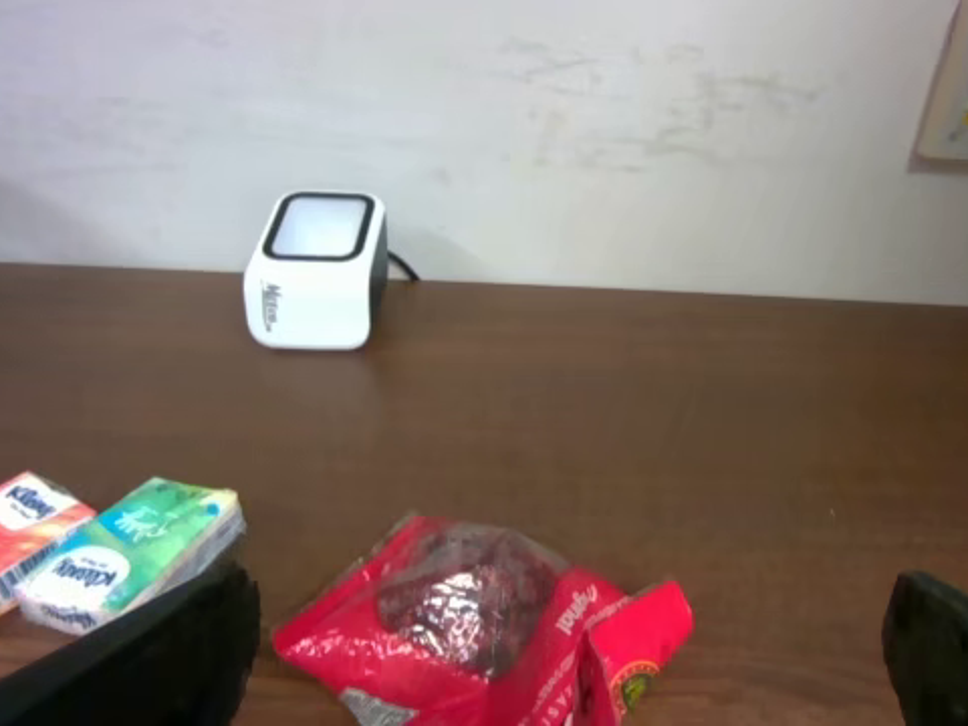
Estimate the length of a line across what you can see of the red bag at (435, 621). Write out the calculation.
Actual span ≈ 16.5 cm
Opposite edges: (289, 621), (690, 621)
Apparent span = 690 - 289 = 401 px
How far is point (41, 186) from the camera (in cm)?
58.1
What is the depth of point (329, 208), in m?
0.526
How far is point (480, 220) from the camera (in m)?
0.601
